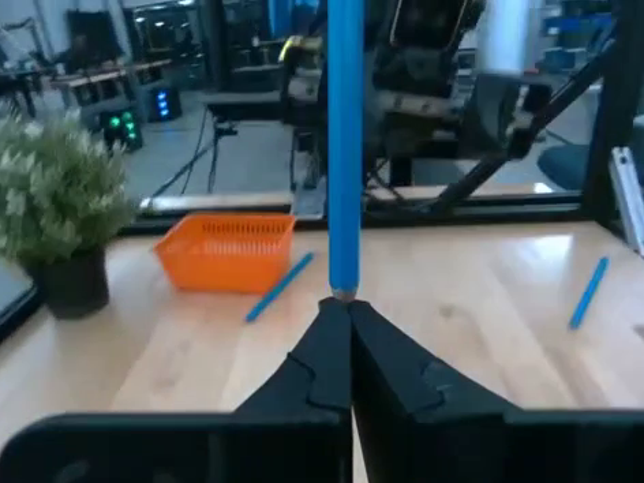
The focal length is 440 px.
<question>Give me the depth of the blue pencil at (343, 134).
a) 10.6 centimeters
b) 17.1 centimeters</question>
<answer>a</answer>
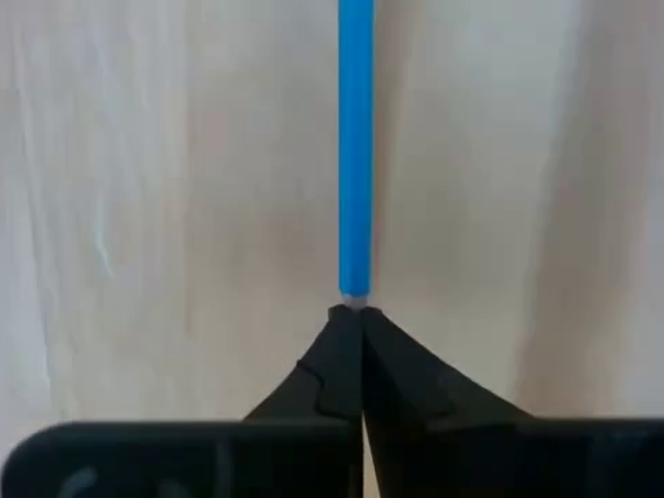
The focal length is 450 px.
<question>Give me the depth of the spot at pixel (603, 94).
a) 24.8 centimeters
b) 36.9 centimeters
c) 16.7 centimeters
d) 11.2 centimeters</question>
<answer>d</answer>
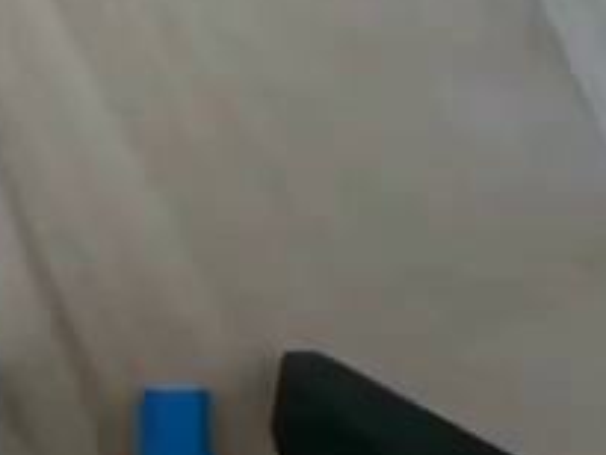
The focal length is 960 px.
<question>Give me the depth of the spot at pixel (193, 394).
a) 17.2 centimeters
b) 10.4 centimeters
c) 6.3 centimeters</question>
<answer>b</answer>
